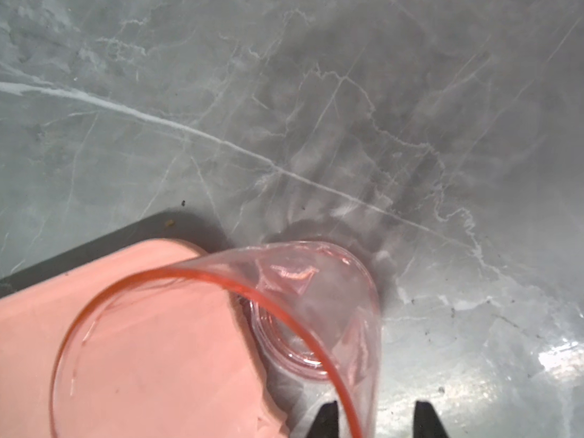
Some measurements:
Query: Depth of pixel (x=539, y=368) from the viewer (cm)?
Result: 14.0 centimeters
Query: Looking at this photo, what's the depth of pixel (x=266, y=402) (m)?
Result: 0.190 meters
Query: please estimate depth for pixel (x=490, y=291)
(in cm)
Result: 14.4 centimeters
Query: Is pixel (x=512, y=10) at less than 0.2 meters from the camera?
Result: Yes
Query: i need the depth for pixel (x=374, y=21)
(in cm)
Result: 15.2 centimeters
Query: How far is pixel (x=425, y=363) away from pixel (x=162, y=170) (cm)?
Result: 15.9 centimeters
